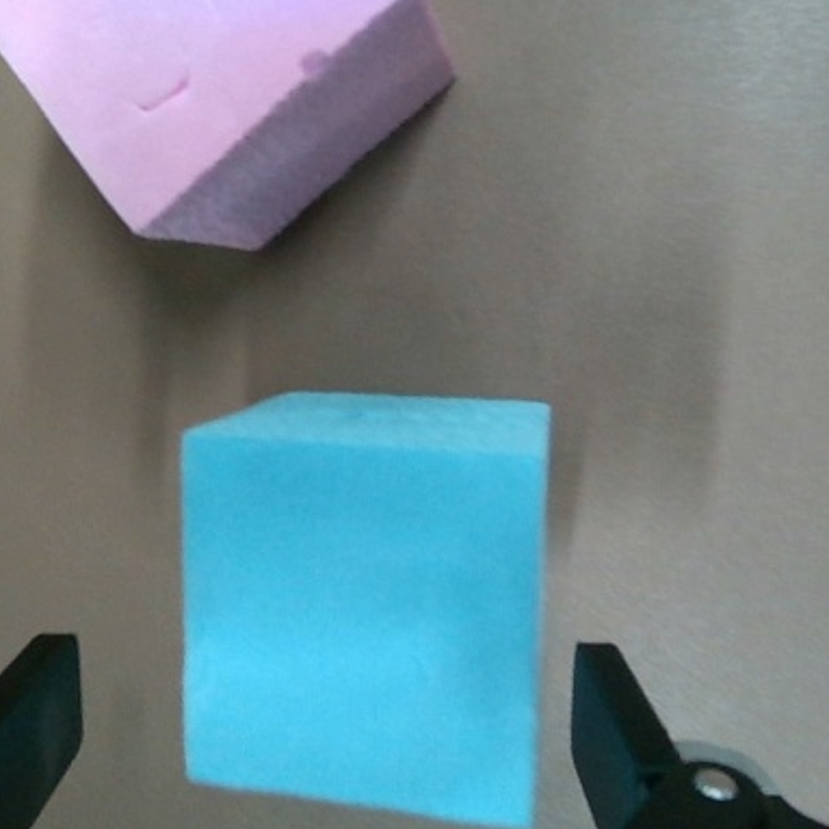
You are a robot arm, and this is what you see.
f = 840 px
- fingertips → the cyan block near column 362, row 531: 5.0 centimeters
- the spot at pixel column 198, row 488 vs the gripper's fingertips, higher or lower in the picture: higher
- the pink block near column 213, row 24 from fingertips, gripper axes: 1.5 centimeters to the left, 11.6 centimeters up, 3.0 centimeters back
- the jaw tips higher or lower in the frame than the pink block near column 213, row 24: lower
